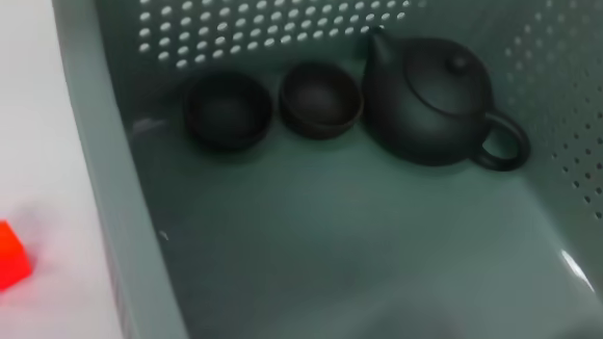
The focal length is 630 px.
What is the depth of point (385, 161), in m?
0.366
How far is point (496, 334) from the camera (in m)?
0.329
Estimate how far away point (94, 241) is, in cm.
30.1
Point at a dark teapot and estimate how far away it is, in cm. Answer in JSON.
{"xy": [430, 112], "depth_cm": 34.1}
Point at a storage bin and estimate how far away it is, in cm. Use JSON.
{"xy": [336, 256], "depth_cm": 32.6}
